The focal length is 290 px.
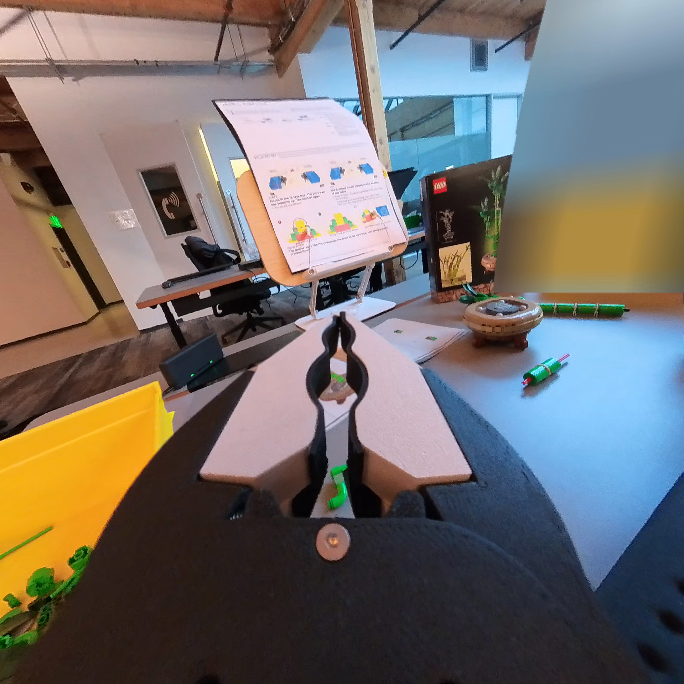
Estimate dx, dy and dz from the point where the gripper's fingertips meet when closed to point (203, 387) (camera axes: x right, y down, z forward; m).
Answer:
(-0.254, 0.098, 0.374)

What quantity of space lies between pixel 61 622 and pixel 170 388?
0.548m

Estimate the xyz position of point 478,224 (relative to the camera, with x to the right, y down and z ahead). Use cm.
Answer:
(27.8, -24.0, 58.6)

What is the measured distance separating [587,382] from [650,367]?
75 millimetres

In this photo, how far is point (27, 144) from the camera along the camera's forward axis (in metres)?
4.037

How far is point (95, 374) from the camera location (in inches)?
114.64

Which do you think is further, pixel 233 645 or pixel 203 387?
pixel 203 387

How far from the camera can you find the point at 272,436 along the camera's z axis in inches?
2.90

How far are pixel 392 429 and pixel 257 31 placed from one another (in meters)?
5.655

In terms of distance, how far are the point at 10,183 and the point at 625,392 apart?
7.013m

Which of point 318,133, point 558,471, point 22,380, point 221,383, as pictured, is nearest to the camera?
point 558,471

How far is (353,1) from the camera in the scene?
2.641 m

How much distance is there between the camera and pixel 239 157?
4.068m

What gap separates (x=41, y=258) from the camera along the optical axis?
4997 mm

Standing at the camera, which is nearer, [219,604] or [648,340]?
[219,604]

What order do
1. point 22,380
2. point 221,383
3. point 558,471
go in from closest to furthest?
point 558,471 → point 221,383 → point 22,380

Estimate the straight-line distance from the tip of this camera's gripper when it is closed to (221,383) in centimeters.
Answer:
43.1

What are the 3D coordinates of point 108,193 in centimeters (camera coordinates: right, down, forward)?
(-287.6, -183.5, 354.0)

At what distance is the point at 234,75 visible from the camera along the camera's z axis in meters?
3.794

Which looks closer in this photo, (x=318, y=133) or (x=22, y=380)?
(x=318, y=133)

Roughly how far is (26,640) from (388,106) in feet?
19.857

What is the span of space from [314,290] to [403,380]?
563mm

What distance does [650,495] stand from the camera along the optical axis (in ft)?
0.672

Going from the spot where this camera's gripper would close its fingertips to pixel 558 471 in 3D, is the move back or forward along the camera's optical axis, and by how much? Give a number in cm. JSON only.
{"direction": "forward", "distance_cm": 8.2}

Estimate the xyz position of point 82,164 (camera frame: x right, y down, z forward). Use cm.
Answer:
(-303.7, -208.5, 336.3)

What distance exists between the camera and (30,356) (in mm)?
4170

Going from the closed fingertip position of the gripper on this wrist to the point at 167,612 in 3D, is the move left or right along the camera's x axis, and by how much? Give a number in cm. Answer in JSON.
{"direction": "left", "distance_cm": 2.5}
